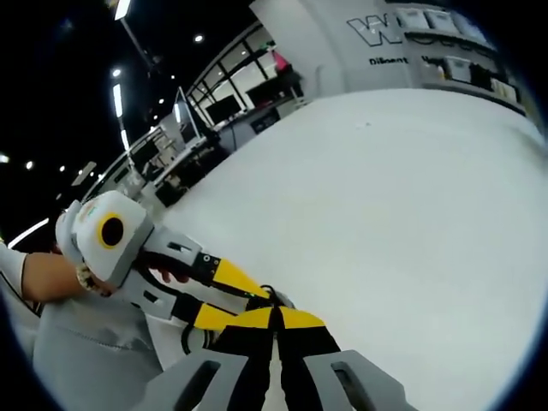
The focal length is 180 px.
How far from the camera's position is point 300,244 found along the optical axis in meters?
0.192

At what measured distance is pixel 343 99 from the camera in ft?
2.171

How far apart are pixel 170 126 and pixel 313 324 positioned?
570.9 cm

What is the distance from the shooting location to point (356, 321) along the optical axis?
11.0 cm

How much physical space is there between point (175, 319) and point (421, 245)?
0.712 ft

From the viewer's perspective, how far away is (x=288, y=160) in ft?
1.199

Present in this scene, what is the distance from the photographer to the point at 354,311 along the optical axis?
0.118 m

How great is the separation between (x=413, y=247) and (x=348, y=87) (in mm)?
1140

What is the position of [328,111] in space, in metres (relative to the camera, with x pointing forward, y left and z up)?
(0.567, -0.193, 0.395)

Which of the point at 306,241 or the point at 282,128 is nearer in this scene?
the point at 306,241

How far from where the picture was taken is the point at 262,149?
51.7 cm

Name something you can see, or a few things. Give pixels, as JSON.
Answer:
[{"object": "thin black rubber ring", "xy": [267, 292]}]

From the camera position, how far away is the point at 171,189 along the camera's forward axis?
3251mm

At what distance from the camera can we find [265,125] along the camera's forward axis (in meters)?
1.985

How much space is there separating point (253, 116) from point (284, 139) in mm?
1699

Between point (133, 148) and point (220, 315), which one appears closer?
point (220, 315)

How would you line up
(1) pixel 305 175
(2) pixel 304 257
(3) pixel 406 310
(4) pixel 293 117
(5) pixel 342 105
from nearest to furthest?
(3) pixel 406 310
(2) pixel 304 257
(1) pixel 305 175
(5) pixel 342 105
(4) pixel 293 117

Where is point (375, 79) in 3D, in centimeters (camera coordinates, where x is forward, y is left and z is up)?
(68.9, -57.1, 80.0)
